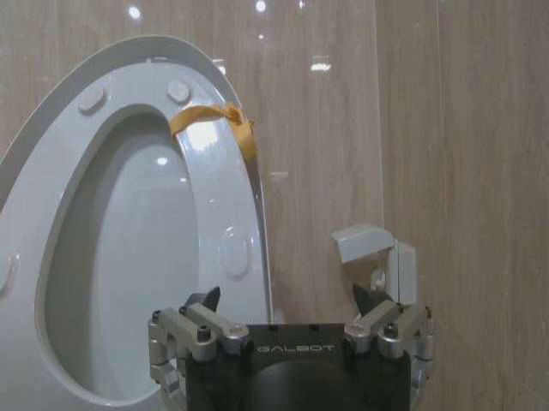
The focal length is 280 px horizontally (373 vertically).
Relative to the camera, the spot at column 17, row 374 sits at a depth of 31.1 cm.
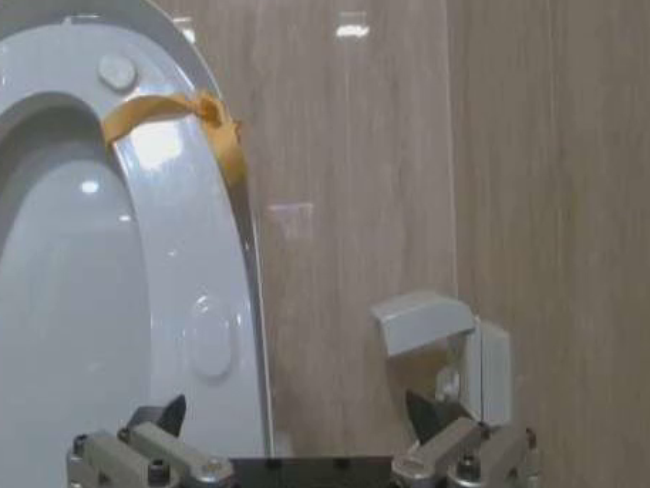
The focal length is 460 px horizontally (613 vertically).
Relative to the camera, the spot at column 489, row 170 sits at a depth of 64.1 cm.
